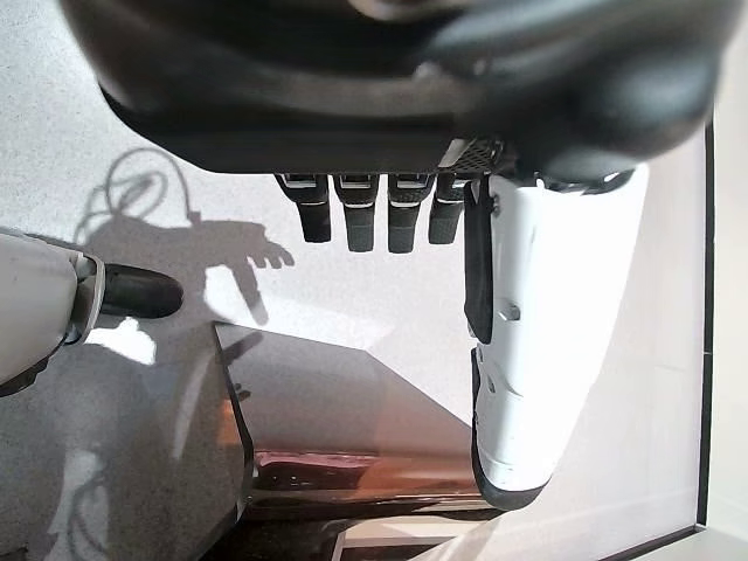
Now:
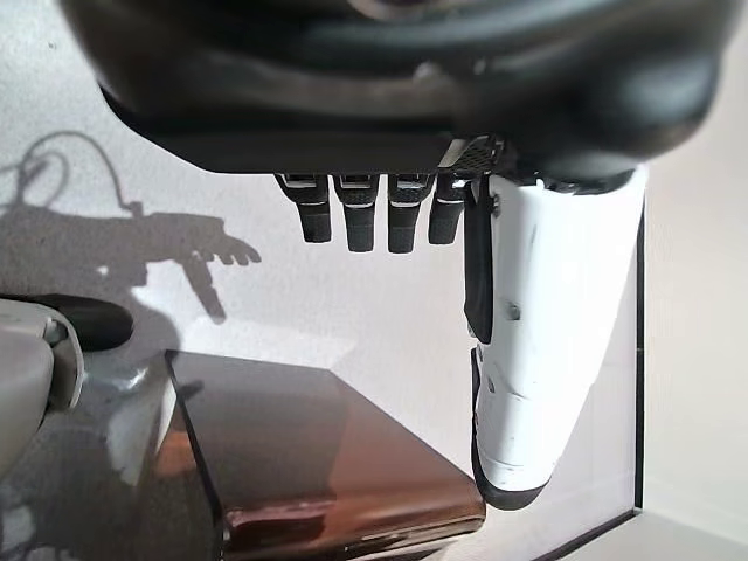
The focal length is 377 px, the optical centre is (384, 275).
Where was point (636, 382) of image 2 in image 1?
[701, 389]
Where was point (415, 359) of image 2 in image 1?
[455, 347]
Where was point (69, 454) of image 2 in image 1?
[124, 412]
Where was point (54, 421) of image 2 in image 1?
[111, 381]
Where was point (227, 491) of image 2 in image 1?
[258, 435]
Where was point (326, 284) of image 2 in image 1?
[366, 266]
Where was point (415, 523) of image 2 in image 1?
[446, 489]
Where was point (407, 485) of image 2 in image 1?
[439, 453]
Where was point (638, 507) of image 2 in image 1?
[701, 524]
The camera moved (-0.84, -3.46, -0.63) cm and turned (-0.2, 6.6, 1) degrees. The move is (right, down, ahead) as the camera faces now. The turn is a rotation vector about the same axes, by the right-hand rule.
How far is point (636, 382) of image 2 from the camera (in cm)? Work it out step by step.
In image 1: (701, 389)
Lens distortion: small
Without the rotation = (701, 389) rotated by (0.2, -6.6, -1) degrees = (635, 373)
Parallax in y = 373 − 382 = -9 px, too small to triangulate
Estimated depth ≈ 150.0 cm
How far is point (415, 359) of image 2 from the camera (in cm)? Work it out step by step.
In image 1: (455, 347)
Lens distortion: small
Without the rotation = (455, 347) rotated by (0.2, -6.6, -1) degrees = (412, 344)
Parallax in y = 344 − 359 = -15 px
Pixels from centre = 344 − 275 = 69 px
Depth = (focal length × move down − pixels from centre × move ahead) / parallax = (377 × (-3.46) − 69 × (-0.63)) / (-15) = (-1304.42 − (-43.47)) / (-15) = -1260.95 / (-15) = 84.1 cm
